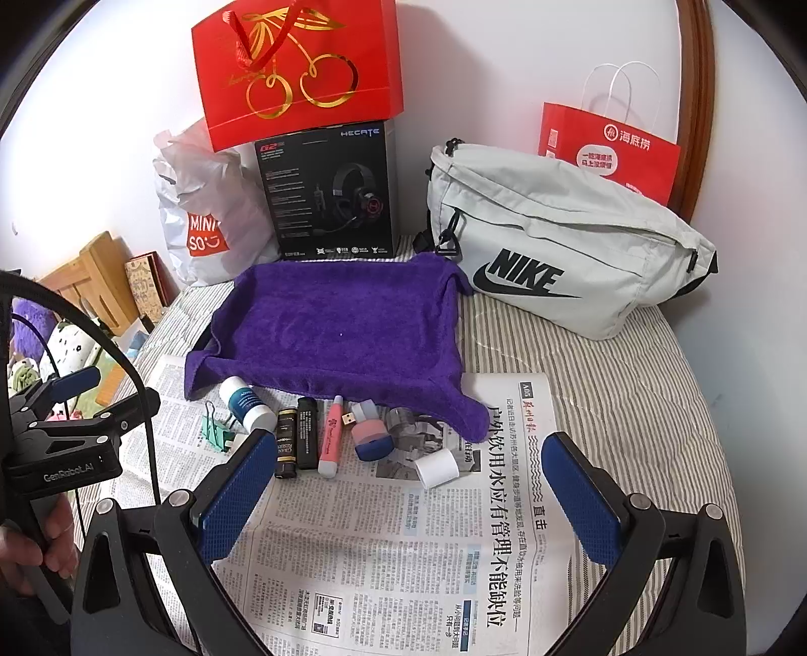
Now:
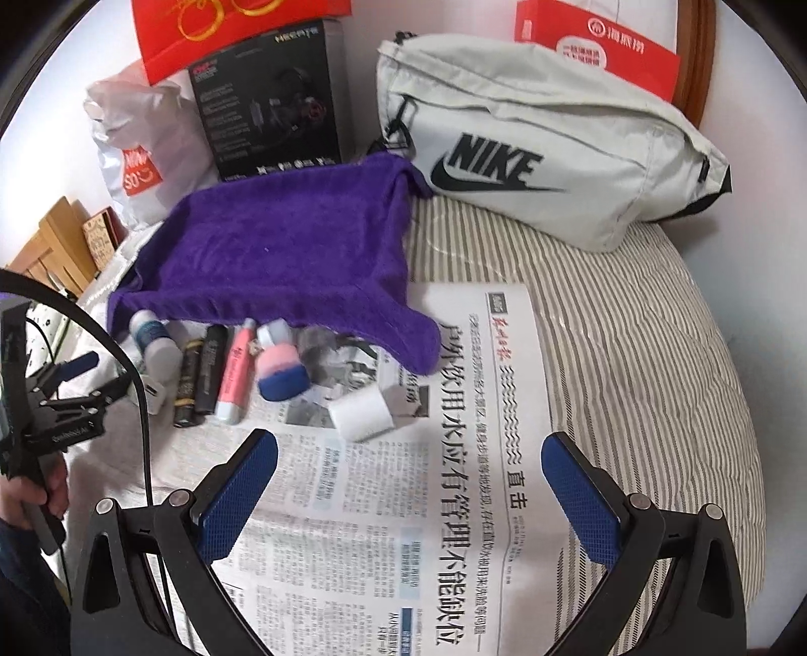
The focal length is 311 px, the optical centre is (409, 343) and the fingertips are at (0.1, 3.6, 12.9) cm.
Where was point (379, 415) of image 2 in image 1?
[451, 470]
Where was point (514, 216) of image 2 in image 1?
[538, 313]
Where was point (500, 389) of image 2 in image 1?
[528, 452]
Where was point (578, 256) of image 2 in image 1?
[586, 345]
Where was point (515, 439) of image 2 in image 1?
[538, 485]
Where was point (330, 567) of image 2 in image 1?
[415, 575]
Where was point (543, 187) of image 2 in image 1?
[562, 294]
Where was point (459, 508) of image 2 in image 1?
[503, 530]
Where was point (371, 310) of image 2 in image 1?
[442, 398]
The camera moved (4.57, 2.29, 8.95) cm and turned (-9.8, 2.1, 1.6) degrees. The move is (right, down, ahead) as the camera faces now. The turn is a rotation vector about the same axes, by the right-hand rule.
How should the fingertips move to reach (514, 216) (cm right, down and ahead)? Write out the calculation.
Match in image 1: (538, 313)
Lens distortion: too large to triangulate
Estimated depth ~ 29.4 cm
Right of the camera ~ 10.9 cm
Down from the camera ~ -13.3 cm
From the fingertips = (right, down, depth) - fingertips = (10.9, -13.3, 29.4) - (0.1, 3.6, 12.9) = (10.8, -16.9, 16.5) cm
If I closed now, would that point be between the fingertips? no
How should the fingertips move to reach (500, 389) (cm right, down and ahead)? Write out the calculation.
Match in image 1: (528, 452)
Lens distortion: too large to triangulate
Estimated depth ~ 19.7 cm
Right of the camera ~ 6.0 cm
Down from the camera ~ 3.0 cm
From the fingertips = (right, down, depth) - fingertips = (6.0, 3.0, 19.7) - (0.1, 3.6, 12.9) = (5.9, -0.6, 6.8) cm
If I closed now, would that point be between the fingertips? no
